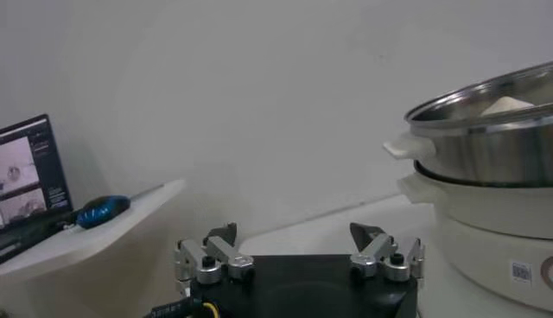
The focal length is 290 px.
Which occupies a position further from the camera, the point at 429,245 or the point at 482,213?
the point at 429,245

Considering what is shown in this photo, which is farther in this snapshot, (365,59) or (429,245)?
(365,59)

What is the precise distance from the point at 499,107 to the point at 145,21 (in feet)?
2.372

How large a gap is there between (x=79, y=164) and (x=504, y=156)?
89.4 centimetres

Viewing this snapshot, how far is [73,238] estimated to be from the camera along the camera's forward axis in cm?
41.0

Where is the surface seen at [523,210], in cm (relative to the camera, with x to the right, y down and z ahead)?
(23.3, 4.4, 26.7)

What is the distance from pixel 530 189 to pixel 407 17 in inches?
19.54

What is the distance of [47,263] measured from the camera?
33.7 cm

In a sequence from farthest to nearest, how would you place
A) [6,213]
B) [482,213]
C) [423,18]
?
[6,213] > [423,18] > [482,213]

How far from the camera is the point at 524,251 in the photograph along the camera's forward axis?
278 millimetres

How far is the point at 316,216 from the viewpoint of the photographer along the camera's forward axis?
73.0 centimetres

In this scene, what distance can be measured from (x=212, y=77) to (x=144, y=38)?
18.8cm

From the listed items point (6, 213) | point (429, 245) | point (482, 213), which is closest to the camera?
point (482, 213)

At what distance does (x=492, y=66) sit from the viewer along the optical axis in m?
0.613

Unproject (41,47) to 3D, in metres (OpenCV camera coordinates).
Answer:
(-0.583, -0.289, 0.702)

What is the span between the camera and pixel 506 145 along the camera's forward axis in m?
0.258

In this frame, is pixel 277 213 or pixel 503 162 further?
pixel 277 213

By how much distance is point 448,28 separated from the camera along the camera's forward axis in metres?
0.608

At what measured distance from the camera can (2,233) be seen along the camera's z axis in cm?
68.4

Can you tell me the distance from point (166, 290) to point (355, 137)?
0.685 metres

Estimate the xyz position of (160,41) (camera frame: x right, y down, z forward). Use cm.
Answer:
(-27.6, -28.8, 67.2)

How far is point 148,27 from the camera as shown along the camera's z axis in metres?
0.668

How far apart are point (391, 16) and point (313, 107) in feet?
0.837
